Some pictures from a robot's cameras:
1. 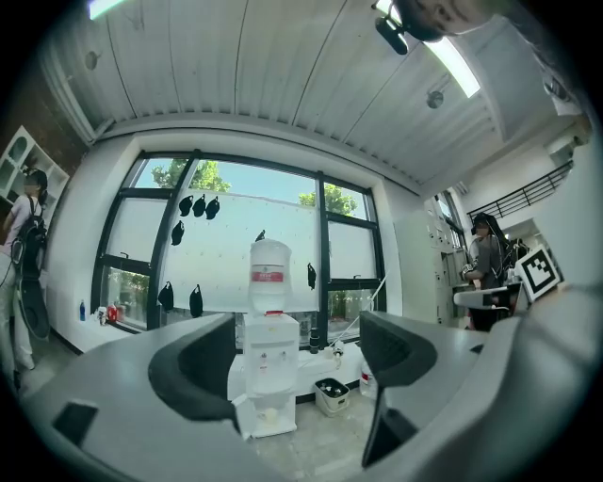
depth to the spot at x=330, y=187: 204 centimeters
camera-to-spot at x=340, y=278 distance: 157 centimeters
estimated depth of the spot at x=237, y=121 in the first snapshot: 130 centimeters
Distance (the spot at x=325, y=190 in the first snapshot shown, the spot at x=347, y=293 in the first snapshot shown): 146 centimeters
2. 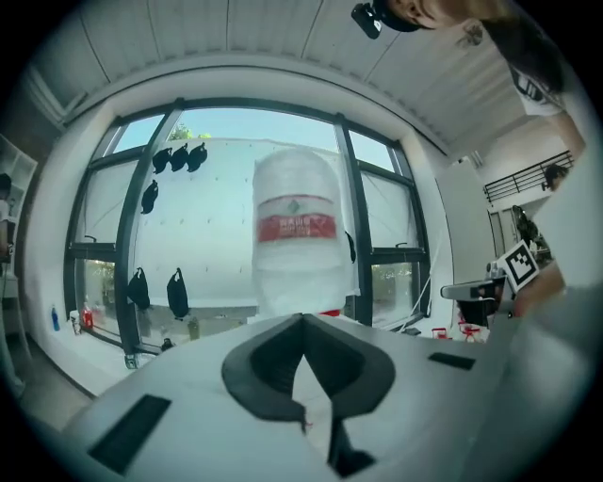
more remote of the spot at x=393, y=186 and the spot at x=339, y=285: the spot at x=393, y=186
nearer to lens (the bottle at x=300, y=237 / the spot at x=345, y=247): the bottle at x=300, y=237
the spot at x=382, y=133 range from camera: 142 centimeters
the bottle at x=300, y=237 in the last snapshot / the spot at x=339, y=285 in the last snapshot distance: 16 centimeters
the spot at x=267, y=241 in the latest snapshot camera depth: 31 centimeters
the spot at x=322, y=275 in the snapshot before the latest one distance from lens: 151 centimeters
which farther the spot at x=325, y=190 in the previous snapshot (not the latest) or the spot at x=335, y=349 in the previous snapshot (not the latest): the spot at x=325, y=190 in the previous snapshot (not the latest)
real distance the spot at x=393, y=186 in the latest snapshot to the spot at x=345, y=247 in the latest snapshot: 144 centimeters
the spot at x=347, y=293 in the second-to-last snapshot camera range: 164 centimeters
